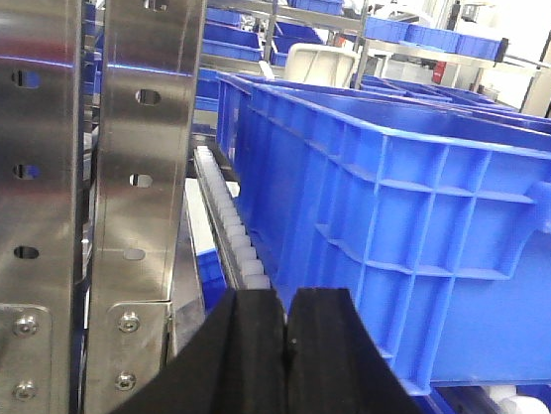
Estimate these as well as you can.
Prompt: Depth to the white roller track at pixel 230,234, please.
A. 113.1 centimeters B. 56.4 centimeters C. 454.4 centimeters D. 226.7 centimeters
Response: B. 56.4 centimeters

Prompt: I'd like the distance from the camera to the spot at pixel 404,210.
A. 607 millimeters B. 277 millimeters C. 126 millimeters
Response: B. 277 millimeters

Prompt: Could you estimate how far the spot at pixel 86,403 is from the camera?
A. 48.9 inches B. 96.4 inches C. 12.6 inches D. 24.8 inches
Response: C. 12.6 inches

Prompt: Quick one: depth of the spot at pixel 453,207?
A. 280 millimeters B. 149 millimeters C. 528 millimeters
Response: A. 280 millimeters

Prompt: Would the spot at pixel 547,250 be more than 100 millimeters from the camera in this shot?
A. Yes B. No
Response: A. Yes

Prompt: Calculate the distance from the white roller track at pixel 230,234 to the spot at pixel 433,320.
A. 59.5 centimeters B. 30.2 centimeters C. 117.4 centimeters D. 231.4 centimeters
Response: B. 30.2 centimeters

